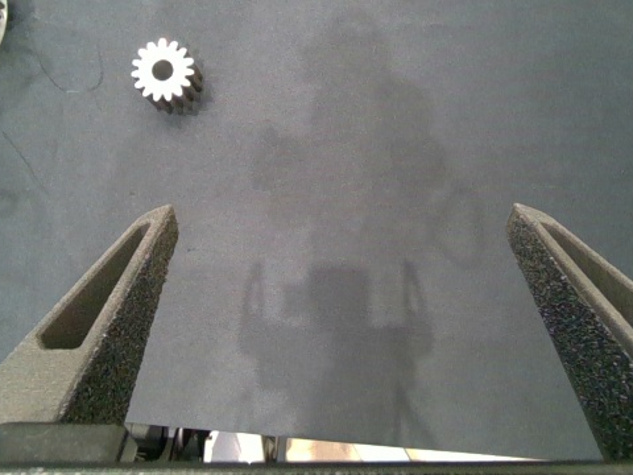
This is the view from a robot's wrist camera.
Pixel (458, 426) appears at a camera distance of 0.29 m.
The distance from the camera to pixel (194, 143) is 0.30 m.
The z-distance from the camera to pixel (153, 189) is 0.30 m.
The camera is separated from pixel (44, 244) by 0.30 m.
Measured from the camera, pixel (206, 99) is 0.31 m away.
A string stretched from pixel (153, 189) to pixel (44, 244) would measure 0.09 m.
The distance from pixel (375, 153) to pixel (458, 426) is 0.20 m.
